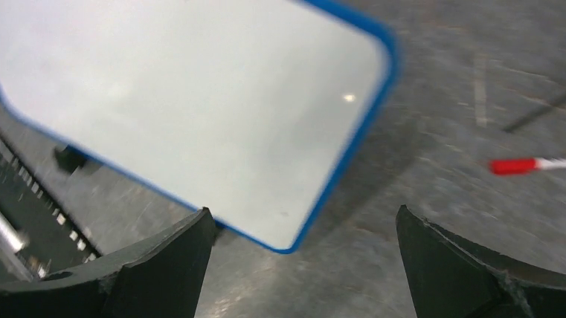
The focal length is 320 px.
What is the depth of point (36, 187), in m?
0.321
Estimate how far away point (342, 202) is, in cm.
31.1
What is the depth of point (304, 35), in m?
0.155
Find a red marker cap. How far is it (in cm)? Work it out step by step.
Position in the image: (519, 166)
Endpoints: (490, 168), (537, 165)
Apparent size = √((537 - 490)² + (168 - 165)²) = 47 px
Physical size ≈ 4.2 cm
Depth = focal length × physical size / apparent size = 320 × 4.2 / 47 = 28.6 cm
